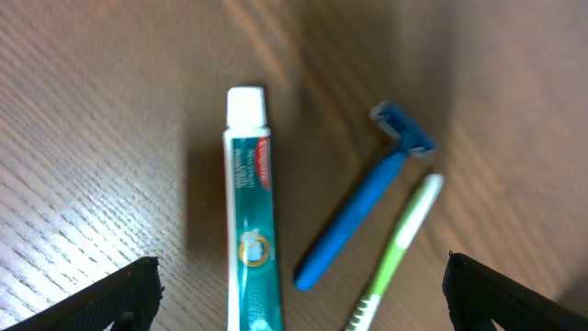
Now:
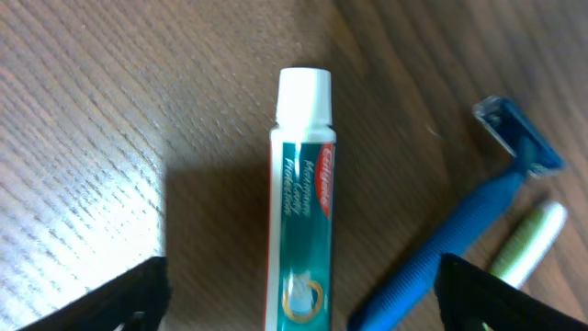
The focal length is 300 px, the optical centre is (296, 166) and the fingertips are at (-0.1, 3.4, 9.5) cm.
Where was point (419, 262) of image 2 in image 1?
[339, 220]
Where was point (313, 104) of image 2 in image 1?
[253, 111]
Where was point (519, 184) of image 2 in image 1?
[402, 160]
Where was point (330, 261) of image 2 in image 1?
[274, 222]
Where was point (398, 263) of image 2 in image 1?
[326, 225]
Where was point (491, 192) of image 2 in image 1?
[384, 167]
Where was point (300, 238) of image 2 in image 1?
[250, 205]
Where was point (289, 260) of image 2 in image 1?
[243, 221]
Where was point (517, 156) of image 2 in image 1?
[400, 141]
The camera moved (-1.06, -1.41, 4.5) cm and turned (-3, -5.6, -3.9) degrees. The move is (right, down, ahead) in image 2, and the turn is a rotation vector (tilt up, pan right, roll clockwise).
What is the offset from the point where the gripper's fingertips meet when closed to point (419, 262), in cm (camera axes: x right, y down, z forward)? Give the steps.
Match in image 1: (339, 220)
Lens distortion: small
With the camera's turn undone = (339, 220) rotated by (3, 5.6, 3.9) degrees = (366, 209)
Shift in x = 366 − 419 = -53 px
Pixels from centre = 366 − 296 = 70 px
Depth = (focal length × move right − pixels from centre × move ahead) / shift = (300 × (-1.06) − 70 × 4.5) / (-53) = (-318 − 315) / (-53) = -633 / (-53) = 11.9 cm
Right of the camera = (x − centre x) × depth / focal length = (419 − 296) × 11.9 / 300 = 4.9 cm
Down from the camera = (y − centre y) × depth / focal length = (262 − 166) × 11.9 / 300 = 3.8 cm
Offset = (right, down, depth) − fingertips = (4.9, 3.8, 11.9) − (-0.1, 3.4, 9.5) = (5.0, 0.4, 2.4) cm
If I closed now, would that point be between the fingertips? no
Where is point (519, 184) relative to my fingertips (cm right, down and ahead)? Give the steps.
Match in image 1: (402, 160)
Lens distortion: small
With the camera's turn undone = (402, 160) rotated by (3, 5.6, 3.9) degrees = (437, 152)
Shift in x = 437 − 519 = -82 px
Pixels from centre = 437 − 296 = 141 px
Depth = (focal length × move right − pixels from centre × move ahead) / shift = (300 × (-1.06) − 141 × 4.5) / (-82) = (-318 − 634.5) / (-82) = -952.5 / (-82) = 11.6 cm
Right of the camera ≈ 8.8 cm
Down from the camera ≈ 0.7 cm
Offset = (right, down, depth) − fingertips = (8.8, 0.7, 11.6) − (-0.1, 3.4, 9.5) = (8.9, -2.7, 2.1) cm
If I closed now, would that point be between the fingertips? no
